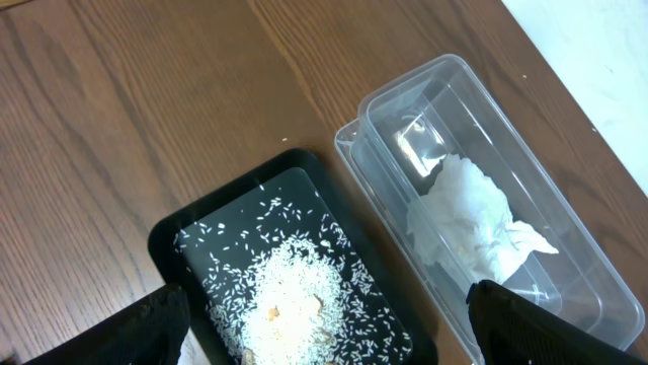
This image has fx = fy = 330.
1. Checking: how far is the black tray located at (x=230, y=206) from my camera right now? Round it. Reply in plain English.
37 centimeters from the camera.
2. The black tray located at (x=230, y=206) right of the gripper?
no
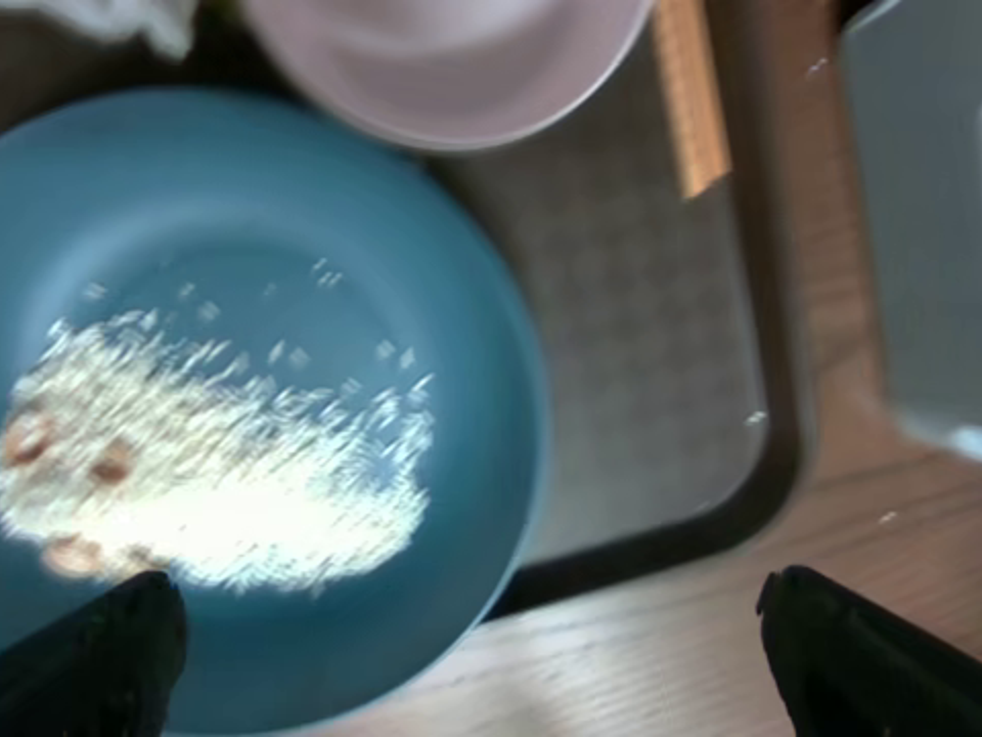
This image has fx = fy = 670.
3. Checking: how far is the dark-blue bowl located at (x=158, y=191) from my camera right now? Round it. Reply in plain English.
22 centimeters from the camera.
4. The dark brown serving tray located at (x=653, y=275) right of the gripper?
yes
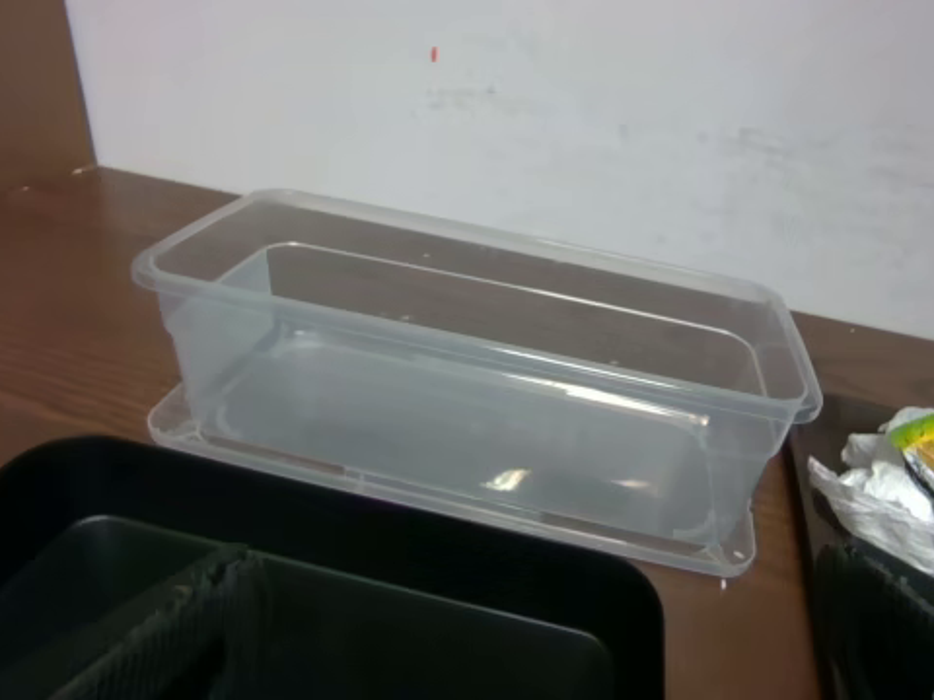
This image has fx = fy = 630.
5. Checking: how far is the black tray located at (x=436, y=605) from my camera right now? Round it. Reply in plain English.
27 centimeters from the camera.
6. The black tray located at (x=436, y=605) right of the gripper?
no
